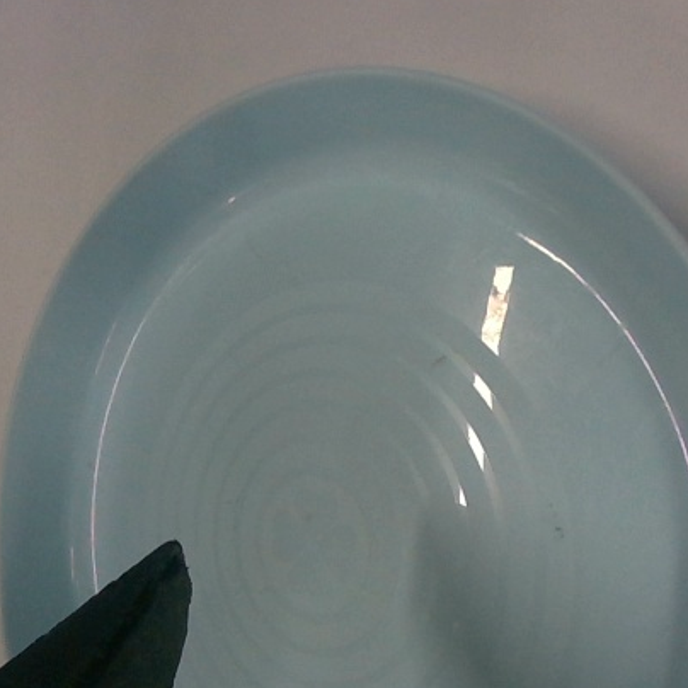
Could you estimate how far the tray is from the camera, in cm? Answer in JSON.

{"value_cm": 12.3}

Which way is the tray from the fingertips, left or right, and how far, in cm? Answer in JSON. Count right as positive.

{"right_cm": -0.8}

